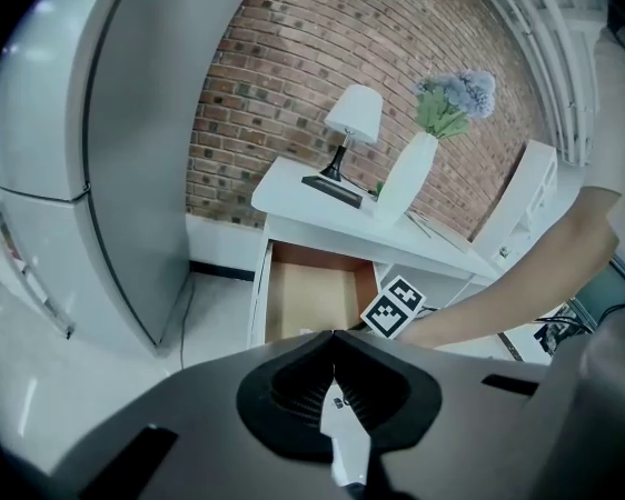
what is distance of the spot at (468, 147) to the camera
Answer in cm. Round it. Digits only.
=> 73
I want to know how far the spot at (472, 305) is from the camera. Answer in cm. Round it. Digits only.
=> 17
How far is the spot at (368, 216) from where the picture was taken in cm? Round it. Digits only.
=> 36
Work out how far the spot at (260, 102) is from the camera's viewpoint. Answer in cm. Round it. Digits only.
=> 55
